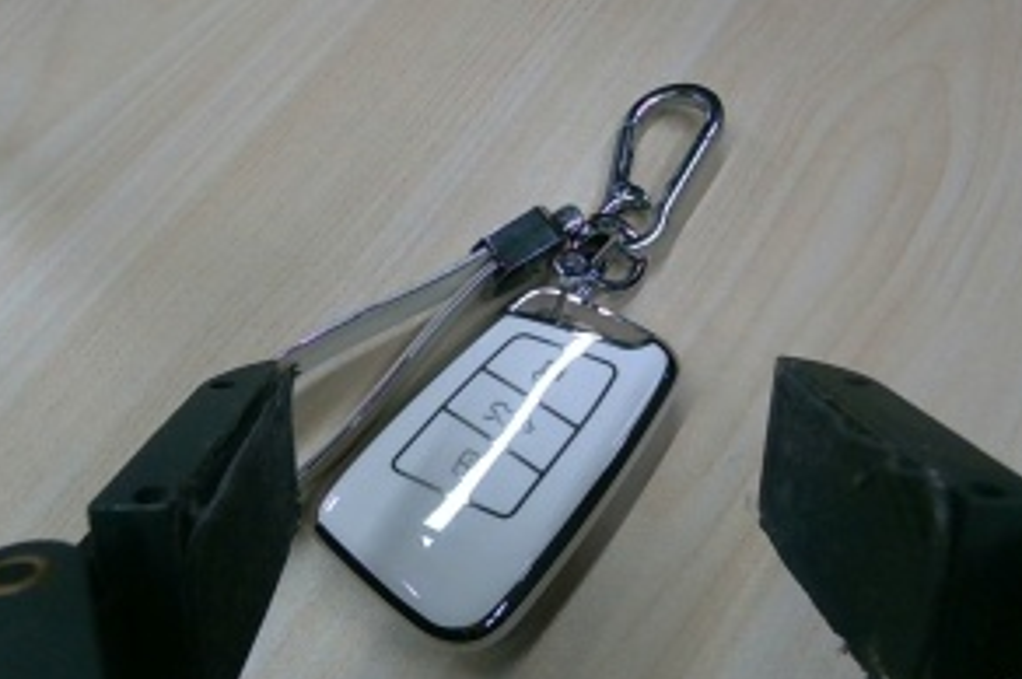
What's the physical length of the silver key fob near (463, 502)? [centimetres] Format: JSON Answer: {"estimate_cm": 6.5}
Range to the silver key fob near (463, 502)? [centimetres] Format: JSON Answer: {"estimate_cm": 12.6}
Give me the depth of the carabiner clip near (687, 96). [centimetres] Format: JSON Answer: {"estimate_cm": 17.2}
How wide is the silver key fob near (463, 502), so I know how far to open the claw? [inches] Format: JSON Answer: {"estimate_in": 1.4}
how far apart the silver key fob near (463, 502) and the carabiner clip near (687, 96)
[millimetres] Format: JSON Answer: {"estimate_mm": 108}
